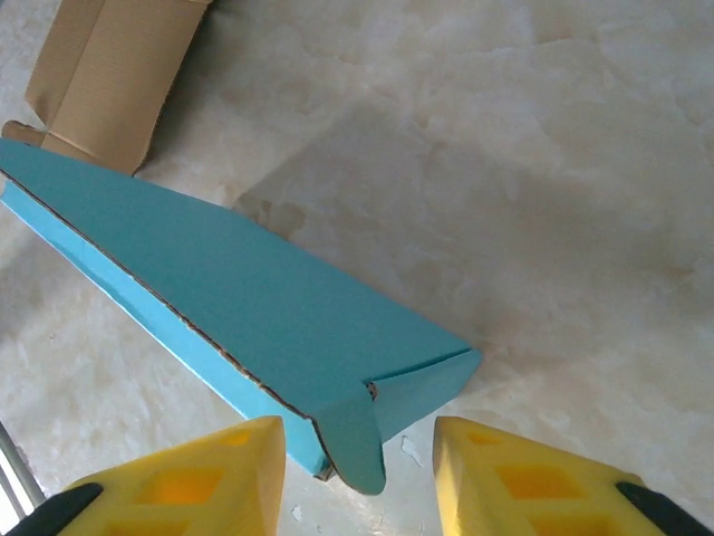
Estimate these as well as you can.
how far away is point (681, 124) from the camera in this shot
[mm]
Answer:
Looks like 206 millimeters.
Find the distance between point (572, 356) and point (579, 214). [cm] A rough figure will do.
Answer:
Close to 7 centimeters.
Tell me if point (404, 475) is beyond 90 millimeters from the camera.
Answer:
Yes
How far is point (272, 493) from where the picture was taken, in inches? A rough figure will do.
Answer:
About 3 inches from the camera.
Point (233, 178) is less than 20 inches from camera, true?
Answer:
Yes
